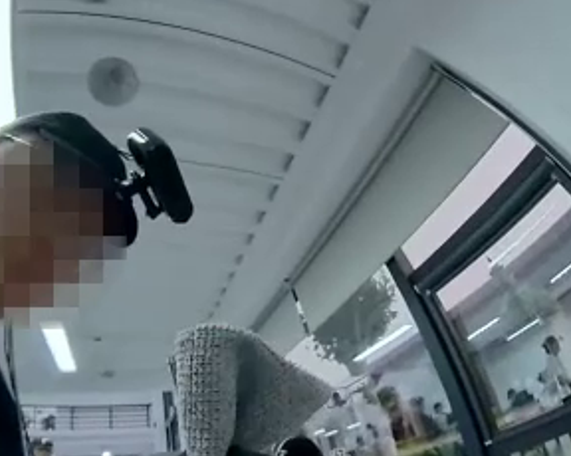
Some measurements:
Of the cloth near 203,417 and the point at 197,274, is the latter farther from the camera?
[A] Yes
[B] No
A
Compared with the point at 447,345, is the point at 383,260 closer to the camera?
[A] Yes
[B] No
B
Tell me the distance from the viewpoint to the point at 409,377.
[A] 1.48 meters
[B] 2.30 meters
A
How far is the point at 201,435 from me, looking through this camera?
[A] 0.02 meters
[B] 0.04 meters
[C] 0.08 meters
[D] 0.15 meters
C
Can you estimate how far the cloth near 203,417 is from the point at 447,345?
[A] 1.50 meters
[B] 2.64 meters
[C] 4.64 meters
A
